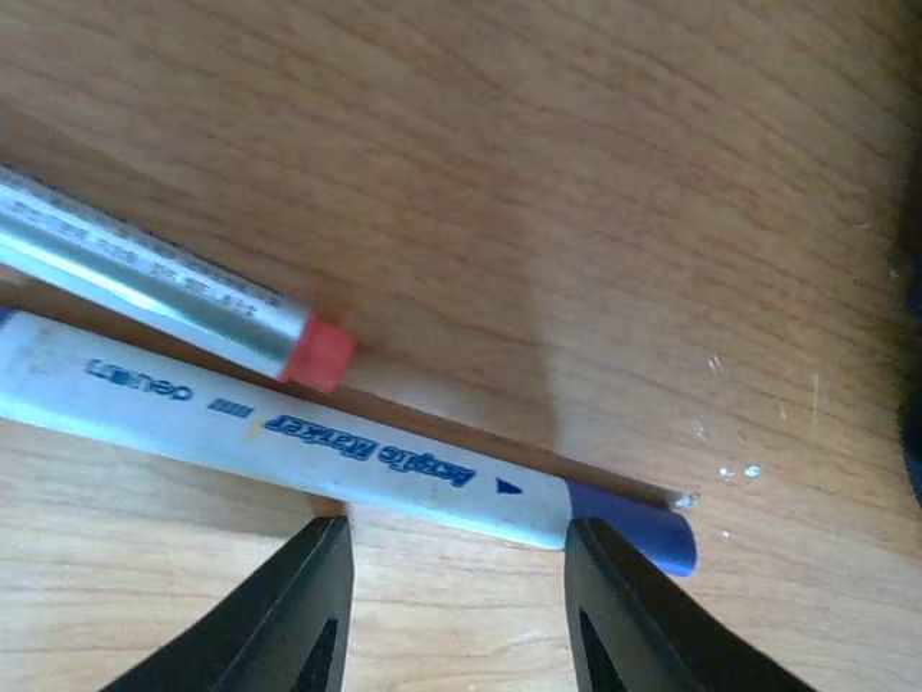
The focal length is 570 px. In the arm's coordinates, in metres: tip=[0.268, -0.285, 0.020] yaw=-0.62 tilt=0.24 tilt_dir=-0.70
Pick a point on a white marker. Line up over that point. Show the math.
White marker: at (288, 433)
Spot straight below the gripper: (448, 517)
Offset right in the image: about -0.024 m
Offset up in the image: about 0.028 m
Image right, in the arm's axes = (cos(yaw), sin(yaw)) = (cos(-0.62), sin(-0.62)) = (0.814, -0.581)
Image up, in the arm's axes = (-sin(yaw), cos(yaw)) = (0.581, 0.814)
Move = offset right * image right + offset up * image up = -0.024 * (0.814, -0.581) + 0.028 * (0.581, 0.814) = (-0.003, 0.037) m
New position = tip + move = (0.268, -0.285) + (-0.003, 0.037) = (0.265, -0.248) m
Distance to move = sqrt((-0.003)^2 + 0.037^2) = 0.037 m
Lined up to begin with (within 0.02 m)? 0.037 >= 0.02, so no
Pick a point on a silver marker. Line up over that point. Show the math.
Silver marker: at (144, 274)
Spot straight below the gripper: (448, 517)
Offset right in the image: about -0.036 m
Offset up in the image: about 0.053 m
Image right, in the arm's axes = (cos(yaw), sin(yaw)) = (cos(-0.62), sin(-0.62)) = (0.814, -0.581)
Image up, in the arm's axes = (-sin(yaw), cos(yaw)) = (0.581, 0.814)
Move = offset right * image right + offset up * image up = -0.036 * (0.814, -0.581) + 0.053 * (0.581, 0.814) = (0.001, 0.064) m
New position = tip + move = (0.268, -0.285) + (0.001, 0.064) = (0.269, -0.221) m
Distance to move = sqrt(0.001^2 + 0.064^2) = 0.064 m
Lined up to begin with (within 0.02 m)? 0.064 >= 0.02, so no
